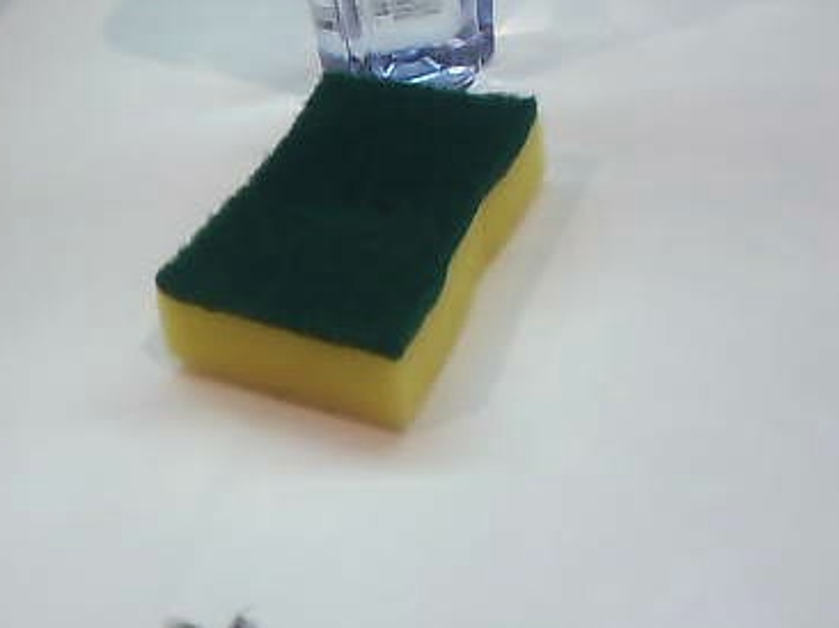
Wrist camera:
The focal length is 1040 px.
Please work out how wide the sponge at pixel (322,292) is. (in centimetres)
It measures about 6.9 cm.
